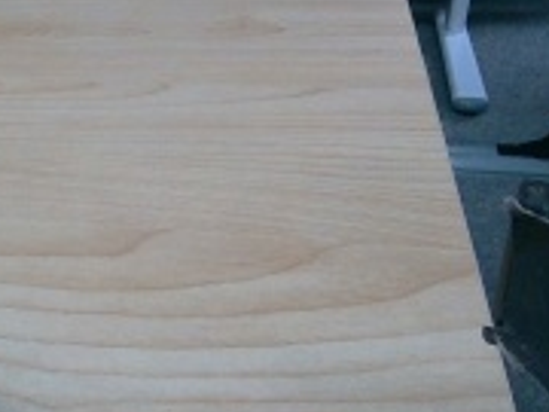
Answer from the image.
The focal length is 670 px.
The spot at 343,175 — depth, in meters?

0.231 meters.

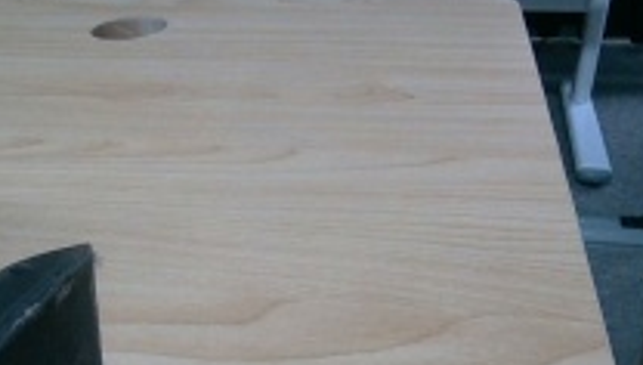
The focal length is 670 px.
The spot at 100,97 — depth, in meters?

0.348 meters.

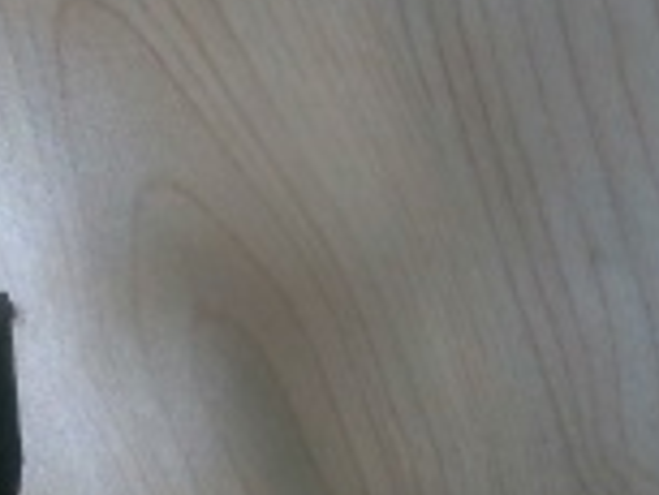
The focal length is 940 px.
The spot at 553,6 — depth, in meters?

0.148 meters.

